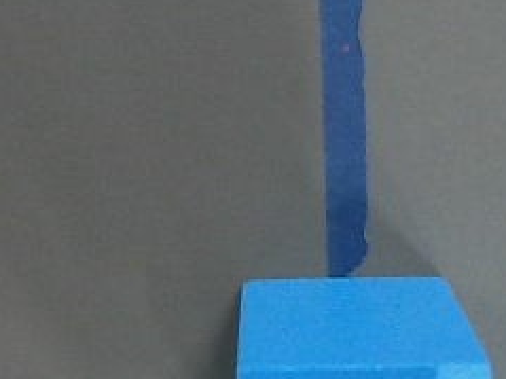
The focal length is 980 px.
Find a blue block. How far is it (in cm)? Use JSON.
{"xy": [348, 361], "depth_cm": 18.7}
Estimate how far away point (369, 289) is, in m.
0.227
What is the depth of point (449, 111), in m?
0.230
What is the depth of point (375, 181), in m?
0.233
